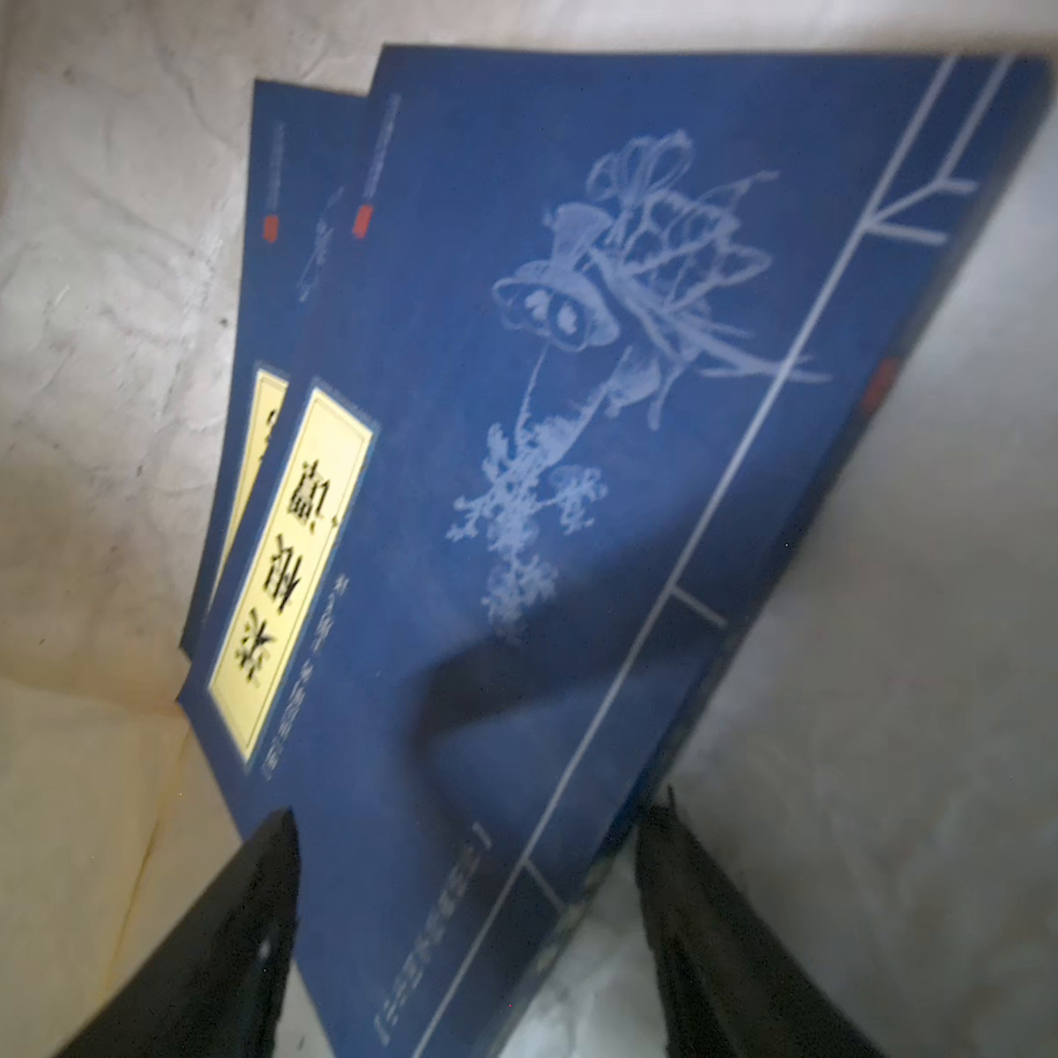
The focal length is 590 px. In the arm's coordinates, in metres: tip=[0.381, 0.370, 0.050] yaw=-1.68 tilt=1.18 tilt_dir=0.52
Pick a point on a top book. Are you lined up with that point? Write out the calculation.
Top book: pixel (562, 458)
Going straight down, the gripper lands at: (502, 851)
Gap right in the image ~ 0.025 m
Gap up in the image ~ 0.055 m
Image right, in the arm's axes = (cos(yaw), sin(yaw)) = (cos(-1.68), sin(-1.68)) = (-0.109, -0.994)
Image up, in the arm's axes = (-sin(yaw), cos(yaw)) = (0.994, -0.109)
Move = gap right * image right + gap up * image up = 0.025 * (-0.109, -0.994) + 0.055 * (0.994, -0.109) = (0.052, -0.031) m
New position = tip + move = (0.381, 0.370) + (0.052, -0.031) = (0.433, 0.339) m
Length of the move = sqrt(0.052**2 + (-0.031)**2) = 0.061 m
Lined up (within 0.02 m)? 0.061 >= 0.02, so no
